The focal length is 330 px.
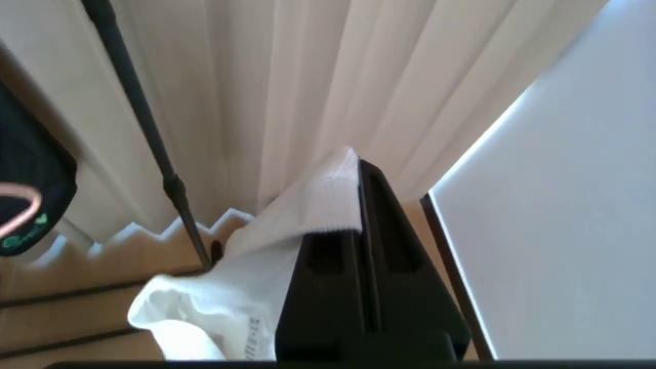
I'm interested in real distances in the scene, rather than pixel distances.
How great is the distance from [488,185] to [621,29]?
23.60 inches

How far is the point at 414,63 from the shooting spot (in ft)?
2.709

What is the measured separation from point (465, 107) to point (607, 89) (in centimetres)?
34.5

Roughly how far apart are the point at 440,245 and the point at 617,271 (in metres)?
0.772

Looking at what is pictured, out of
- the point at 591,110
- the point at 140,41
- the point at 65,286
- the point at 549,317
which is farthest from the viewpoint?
the point at 65,286

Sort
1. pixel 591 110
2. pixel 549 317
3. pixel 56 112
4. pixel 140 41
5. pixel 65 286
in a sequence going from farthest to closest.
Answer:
pixel 65 286 → pixel 549 317 → pixel 591 110 → pixel 56 112 → pixel 140 41

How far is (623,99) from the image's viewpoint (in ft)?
2.582

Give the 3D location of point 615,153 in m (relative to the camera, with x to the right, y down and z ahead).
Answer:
(0.718, -0.083, 0.816)

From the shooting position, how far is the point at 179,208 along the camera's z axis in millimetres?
632

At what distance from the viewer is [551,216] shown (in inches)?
39.46

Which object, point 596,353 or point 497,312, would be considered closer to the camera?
point 596,353

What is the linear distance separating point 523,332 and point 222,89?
1.251 m

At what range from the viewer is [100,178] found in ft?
3.252

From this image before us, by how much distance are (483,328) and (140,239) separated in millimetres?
1438

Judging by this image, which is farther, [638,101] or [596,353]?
[596,353]

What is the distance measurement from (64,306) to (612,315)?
1.707 meters

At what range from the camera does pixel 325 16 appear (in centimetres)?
66.7

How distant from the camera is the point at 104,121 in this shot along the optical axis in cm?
78.8

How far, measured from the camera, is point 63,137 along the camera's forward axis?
0.788 meters

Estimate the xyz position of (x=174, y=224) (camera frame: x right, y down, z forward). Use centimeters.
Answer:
(-63.0, 16.1, 140.0)

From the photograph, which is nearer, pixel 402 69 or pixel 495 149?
pixel 402 69

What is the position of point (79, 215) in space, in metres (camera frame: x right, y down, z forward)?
(-0.793, 0.094, 1.072)

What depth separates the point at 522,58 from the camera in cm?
88.6
